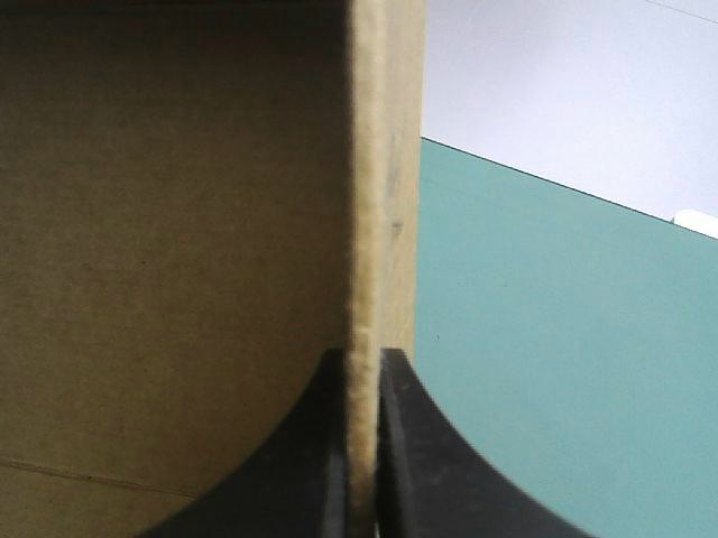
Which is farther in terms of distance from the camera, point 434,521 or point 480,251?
point 480,251

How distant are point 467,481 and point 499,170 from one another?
554mm

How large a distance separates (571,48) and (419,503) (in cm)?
195.1

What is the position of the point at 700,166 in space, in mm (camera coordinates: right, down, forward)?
(972, -218, 1587)

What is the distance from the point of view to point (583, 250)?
56.0 cm

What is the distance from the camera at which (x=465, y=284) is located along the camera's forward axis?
52.9 cm

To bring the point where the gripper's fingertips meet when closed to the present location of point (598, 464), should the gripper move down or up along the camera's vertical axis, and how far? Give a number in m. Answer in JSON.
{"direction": "down", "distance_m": 0.151}

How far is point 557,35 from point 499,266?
1527 mm

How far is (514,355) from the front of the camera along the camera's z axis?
19.68 inches

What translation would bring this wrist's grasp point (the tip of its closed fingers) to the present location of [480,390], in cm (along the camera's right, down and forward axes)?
(10.5, 9.6, 36.0)

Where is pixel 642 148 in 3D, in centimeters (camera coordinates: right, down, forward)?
(81.5, -27.1, 160.2)

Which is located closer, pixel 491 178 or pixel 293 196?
pixel 293 196

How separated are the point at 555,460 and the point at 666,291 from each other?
0.209m

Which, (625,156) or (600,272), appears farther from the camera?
(625,156)

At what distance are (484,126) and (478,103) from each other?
0.087 metres

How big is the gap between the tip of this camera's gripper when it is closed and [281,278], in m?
0.077

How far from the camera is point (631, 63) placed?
177.1 cm

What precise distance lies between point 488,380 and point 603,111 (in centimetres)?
141.9

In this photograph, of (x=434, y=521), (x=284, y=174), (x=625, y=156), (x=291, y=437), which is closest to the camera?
(x=434, y=521)

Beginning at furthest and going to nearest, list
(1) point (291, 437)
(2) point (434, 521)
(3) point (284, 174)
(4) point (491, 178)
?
1. (4) point (491, 178)
2. (3) point (284, 174)
3. (1) point (291, 437)
4. (2) point (434, 521)

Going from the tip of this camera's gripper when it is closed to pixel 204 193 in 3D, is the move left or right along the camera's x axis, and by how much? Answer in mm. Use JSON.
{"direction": "left", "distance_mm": 54}

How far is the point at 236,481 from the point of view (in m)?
0.071

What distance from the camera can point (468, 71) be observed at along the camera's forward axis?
5.561 ft

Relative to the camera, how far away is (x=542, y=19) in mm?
1832

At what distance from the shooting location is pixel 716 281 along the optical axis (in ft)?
1.828

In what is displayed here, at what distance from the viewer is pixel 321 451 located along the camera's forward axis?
0.258ft

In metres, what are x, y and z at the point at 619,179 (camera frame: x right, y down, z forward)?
(0.722, -0.174, 1.538)
